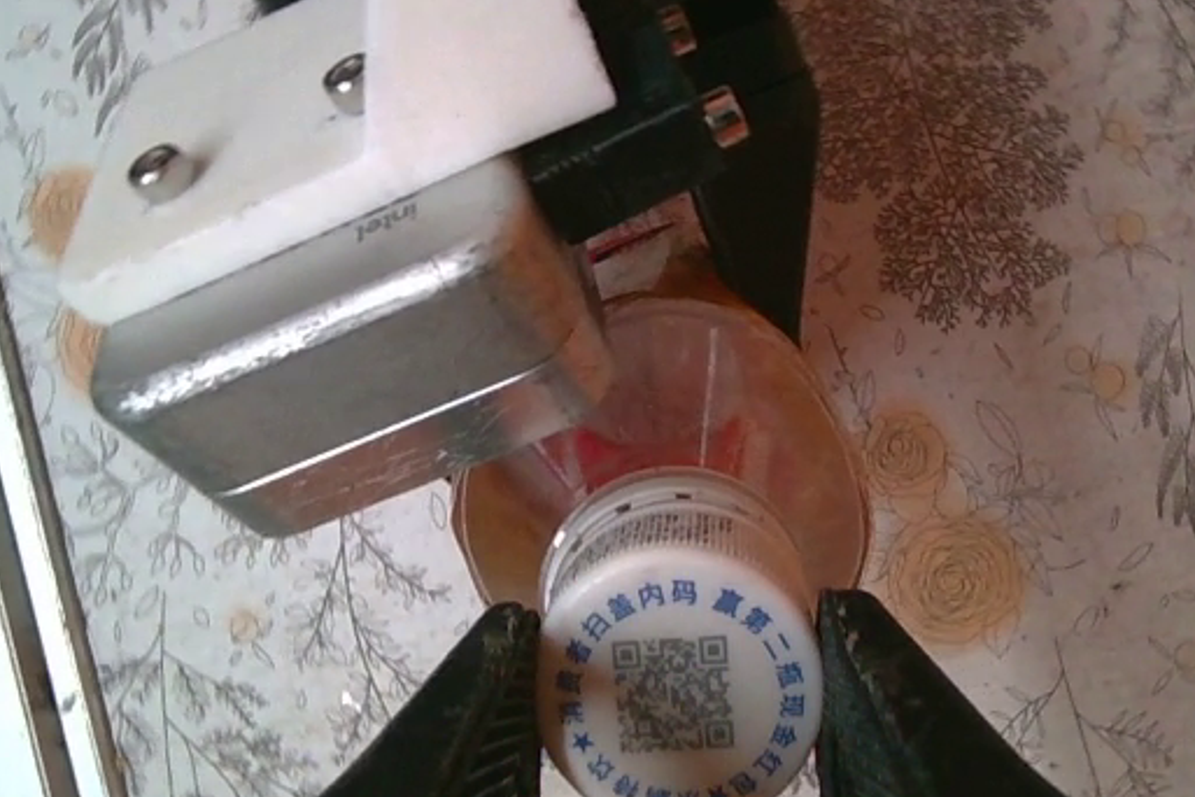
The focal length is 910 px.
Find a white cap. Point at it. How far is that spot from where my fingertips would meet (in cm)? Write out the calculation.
Where the fingertips would meet: at (674, 641), depth ≈ 9.6 cm
White cap: at (681, 676), depth ≈ 8.8 cm
Ahead = object depth − fingertip depth = 8.8 − 9.6 = -0.8 cm
Right of the fingertips ≈ 0.0 cm
Down from the fingertips ≈ 0.1 cm
Straight-line distance = √(ahead² + right² + down²) = √((-0.8)² + 0.0² + 0.1²) = 0.8 cm
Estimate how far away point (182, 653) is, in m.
0.28
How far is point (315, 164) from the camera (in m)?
0.08
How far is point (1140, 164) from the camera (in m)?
0.28
